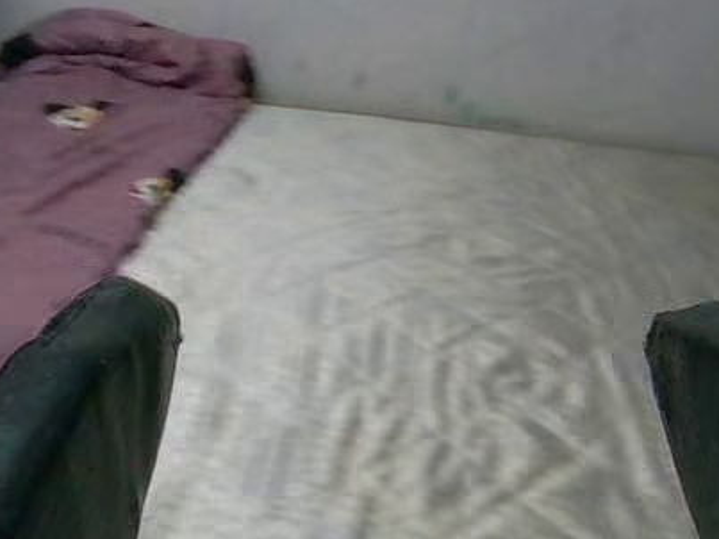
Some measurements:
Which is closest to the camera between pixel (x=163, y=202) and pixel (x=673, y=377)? Looks like pixel (x=673, y=377).
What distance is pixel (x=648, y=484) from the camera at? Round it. About 64 centimetres from the camera.
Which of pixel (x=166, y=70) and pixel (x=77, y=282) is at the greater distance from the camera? Pixel (x=166, y=70) is further away.
